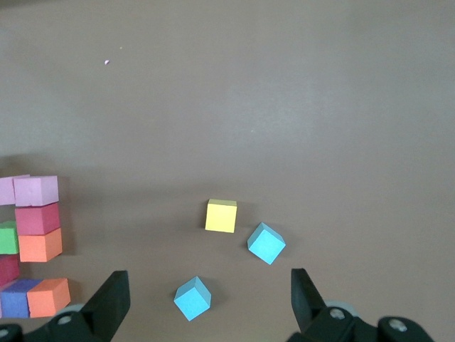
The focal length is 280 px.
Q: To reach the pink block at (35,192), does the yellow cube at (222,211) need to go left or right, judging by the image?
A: left
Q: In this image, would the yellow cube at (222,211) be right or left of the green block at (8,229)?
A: right
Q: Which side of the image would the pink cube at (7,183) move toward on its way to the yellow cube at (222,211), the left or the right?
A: right
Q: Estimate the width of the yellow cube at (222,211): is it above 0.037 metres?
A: Yes.
